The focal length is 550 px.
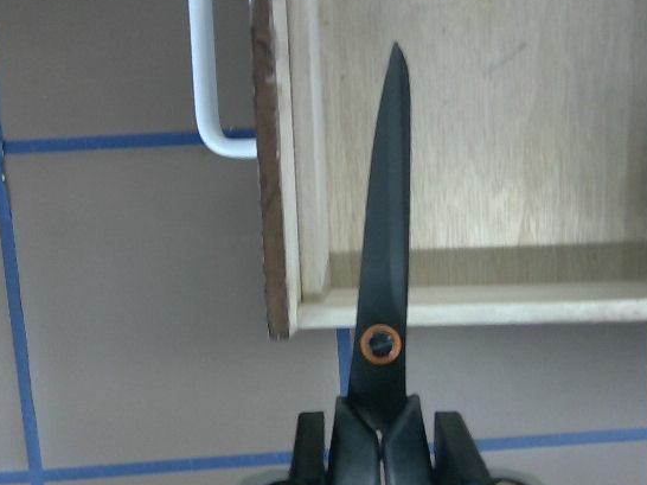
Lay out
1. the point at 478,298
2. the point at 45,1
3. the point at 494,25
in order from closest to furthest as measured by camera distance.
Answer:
the point at 478,298 < the point at 494,25 < the point at 45,1

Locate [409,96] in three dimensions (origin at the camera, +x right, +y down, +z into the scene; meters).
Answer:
(0.022, -0.038, 0.143)

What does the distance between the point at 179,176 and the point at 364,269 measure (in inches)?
11.28

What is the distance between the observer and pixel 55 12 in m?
0.39

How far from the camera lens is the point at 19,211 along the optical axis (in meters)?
0.41

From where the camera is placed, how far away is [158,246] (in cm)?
40.6

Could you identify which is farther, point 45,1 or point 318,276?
point 45,1

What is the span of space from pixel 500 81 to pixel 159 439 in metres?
0.35

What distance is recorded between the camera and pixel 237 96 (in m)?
0.40

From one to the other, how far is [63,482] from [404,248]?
1.307 ft

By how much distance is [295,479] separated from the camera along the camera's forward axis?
0.393ft

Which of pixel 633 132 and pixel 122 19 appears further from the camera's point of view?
pixel 122 19

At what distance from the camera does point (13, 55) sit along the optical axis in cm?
39.5

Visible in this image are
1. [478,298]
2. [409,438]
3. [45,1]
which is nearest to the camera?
[409,438]

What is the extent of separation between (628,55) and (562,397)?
25.9 centimetres

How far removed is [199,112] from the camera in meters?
0.26

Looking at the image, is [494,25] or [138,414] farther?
[138,414]

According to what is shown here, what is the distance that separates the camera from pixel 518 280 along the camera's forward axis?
287 millimetres

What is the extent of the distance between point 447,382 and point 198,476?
0.20 meters

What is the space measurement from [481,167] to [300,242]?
0.10 meters

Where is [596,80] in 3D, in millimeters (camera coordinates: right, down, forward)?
(137, -82, 272)

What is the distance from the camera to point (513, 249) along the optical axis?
0.935ft

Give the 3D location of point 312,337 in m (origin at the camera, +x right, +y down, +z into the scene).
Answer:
(-0.008, 0.071, 0.412)
